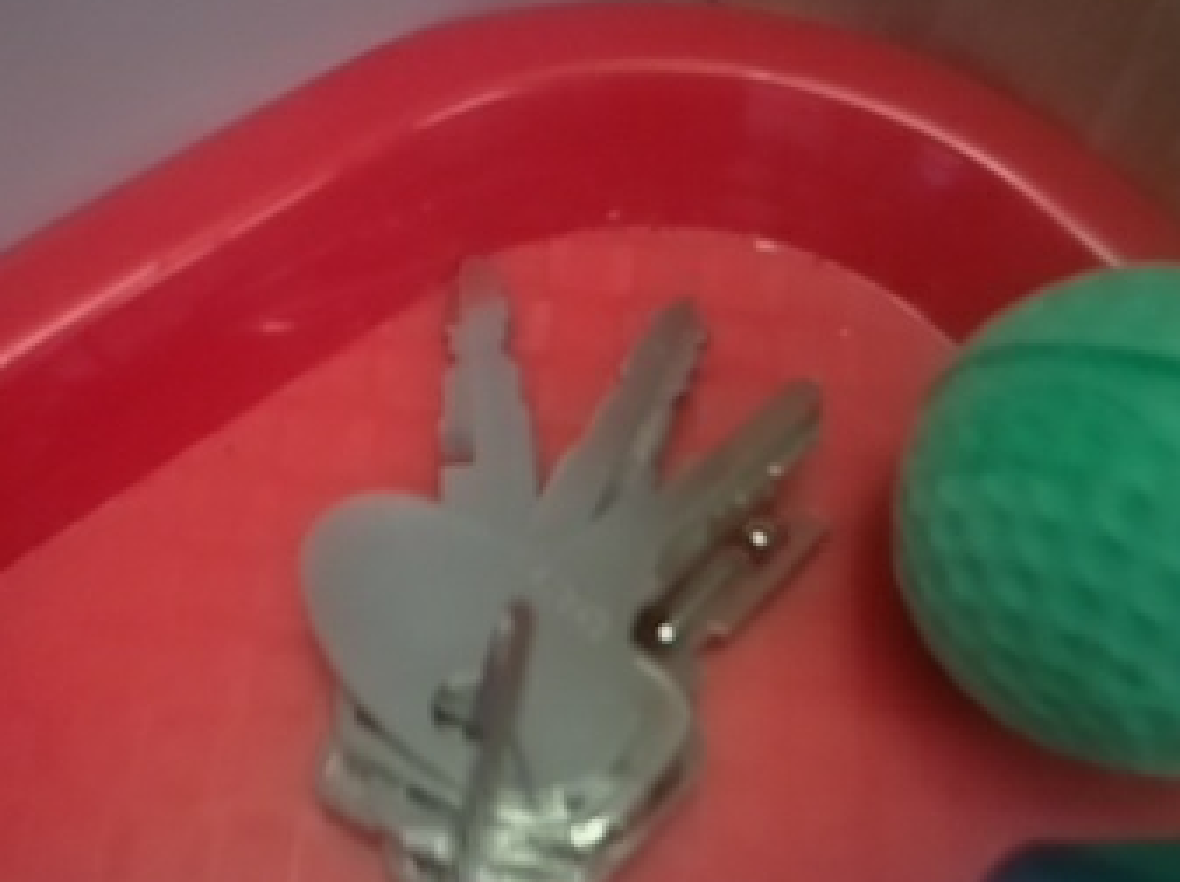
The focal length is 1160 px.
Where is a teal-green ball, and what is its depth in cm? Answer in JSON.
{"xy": [1164, 519], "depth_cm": 7.6}
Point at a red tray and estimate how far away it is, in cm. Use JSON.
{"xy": [180, 278], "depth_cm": 10.2}
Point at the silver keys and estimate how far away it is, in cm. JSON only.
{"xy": [509, 645], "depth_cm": 10.1}
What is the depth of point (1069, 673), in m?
0.084
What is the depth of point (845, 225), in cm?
12.2
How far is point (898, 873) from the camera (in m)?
0.102
